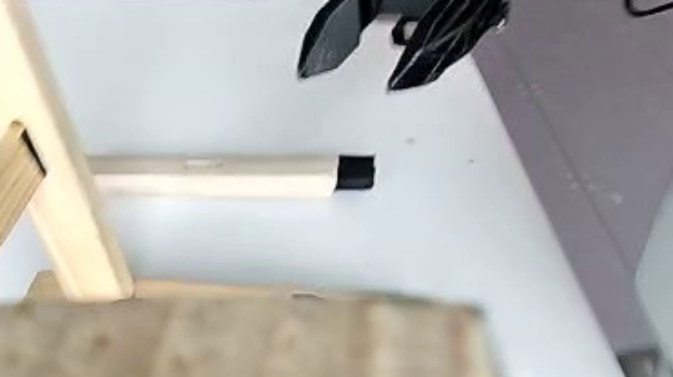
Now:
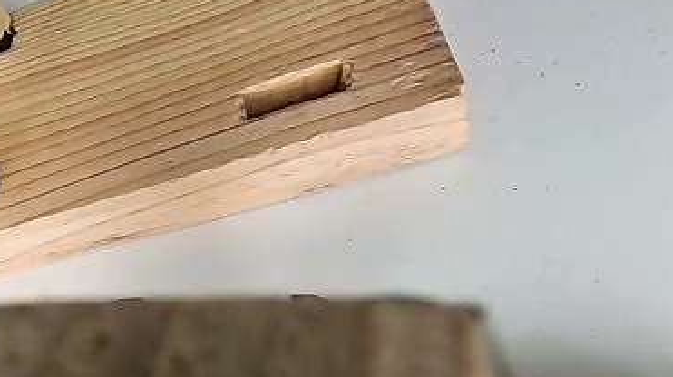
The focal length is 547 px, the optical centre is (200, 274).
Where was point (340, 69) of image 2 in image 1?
out of view
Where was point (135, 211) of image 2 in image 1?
out of view
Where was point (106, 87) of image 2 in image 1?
out of view
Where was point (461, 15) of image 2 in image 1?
out of view
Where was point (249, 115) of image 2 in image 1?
out of view
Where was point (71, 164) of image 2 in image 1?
out of view
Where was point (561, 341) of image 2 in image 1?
out of view
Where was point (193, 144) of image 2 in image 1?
out of view
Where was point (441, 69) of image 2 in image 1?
out of view
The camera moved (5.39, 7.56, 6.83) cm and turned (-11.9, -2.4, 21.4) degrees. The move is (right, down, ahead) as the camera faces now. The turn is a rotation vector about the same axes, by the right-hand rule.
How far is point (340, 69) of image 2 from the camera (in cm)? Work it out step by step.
Match in image 1: out of view, so can't triangulate
Depth ≈ 19.1 cm
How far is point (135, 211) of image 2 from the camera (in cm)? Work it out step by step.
Match in image 1: out of view, so can't triangulate
Depth ≈ 20.0 cm
